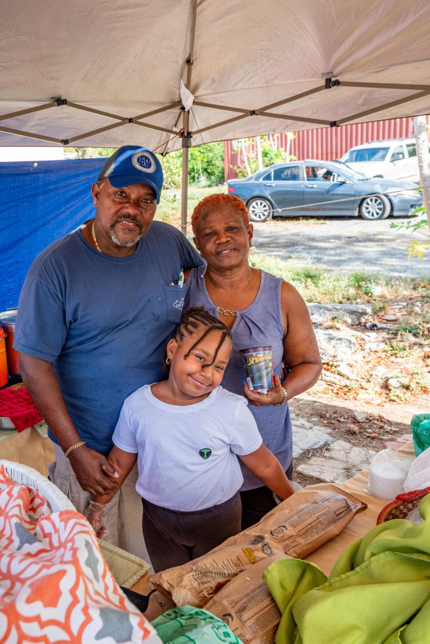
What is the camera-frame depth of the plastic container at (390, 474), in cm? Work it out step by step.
Opposite edges: (393, 450), (378, 498)
Real size across the line of sight ≈ 19.2 cm
Apparent size = √((393 - 378)² + (498 - 450)²) = 50 px
Focal length ≈ 510 px
Depth = focal length × real size / apparent size = 510 × 19.2 / 50 = 195.8 cm
